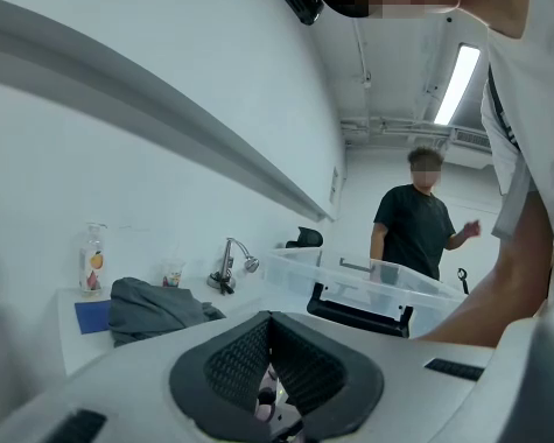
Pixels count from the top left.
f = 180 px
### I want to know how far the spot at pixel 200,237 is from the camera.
84.8 centimetres

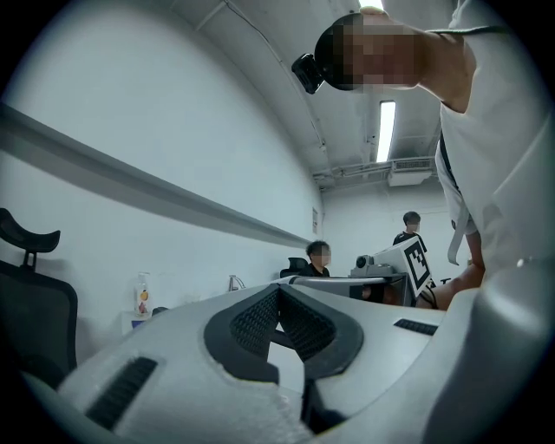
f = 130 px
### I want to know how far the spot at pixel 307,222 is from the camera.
236.3 centimetres

